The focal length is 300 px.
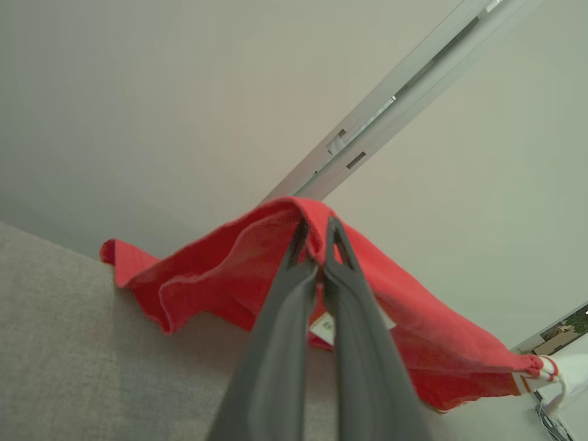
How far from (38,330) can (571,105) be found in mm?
729

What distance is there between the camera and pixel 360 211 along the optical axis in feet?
1.64

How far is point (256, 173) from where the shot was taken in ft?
1.41

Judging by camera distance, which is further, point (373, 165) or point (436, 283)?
point (436, 283)

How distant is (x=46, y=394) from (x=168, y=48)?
0.33m

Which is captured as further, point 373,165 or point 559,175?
point 559,175

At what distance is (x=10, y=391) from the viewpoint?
12.1cm

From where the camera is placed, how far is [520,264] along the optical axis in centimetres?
65.5

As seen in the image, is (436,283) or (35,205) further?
(436,283)

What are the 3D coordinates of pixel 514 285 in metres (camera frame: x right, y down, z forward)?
(0.539, 0.160, 0.696)

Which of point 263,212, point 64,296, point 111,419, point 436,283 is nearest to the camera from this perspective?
point 263,212

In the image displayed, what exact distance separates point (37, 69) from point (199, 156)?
189 millimetres

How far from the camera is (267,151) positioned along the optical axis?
0.41m

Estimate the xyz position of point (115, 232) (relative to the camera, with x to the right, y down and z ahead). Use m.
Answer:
(-0.258, 0.017, 0.444)

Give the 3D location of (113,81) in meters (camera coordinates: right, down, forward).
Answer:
(-0.204, -0.157, 0.337)

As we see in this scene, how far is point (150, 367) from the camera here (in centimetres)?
17.4

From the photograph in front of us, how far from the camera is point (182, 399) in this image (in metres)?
0.17

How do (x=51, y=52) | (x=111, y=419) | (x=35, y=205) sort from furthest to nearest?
(x=35, y=205) → (x=51, y=52) → (x=111, y=419)

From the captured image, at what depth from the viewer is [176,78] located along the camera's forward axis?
34.6cm

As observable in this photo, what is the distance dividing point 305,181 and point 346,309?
38.8cm

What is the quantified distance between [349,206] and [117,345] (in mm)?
384

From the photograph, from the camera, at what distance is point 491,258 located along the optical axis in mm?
625

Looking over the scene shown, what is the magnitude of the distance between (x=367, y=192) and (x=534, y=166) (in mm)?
322
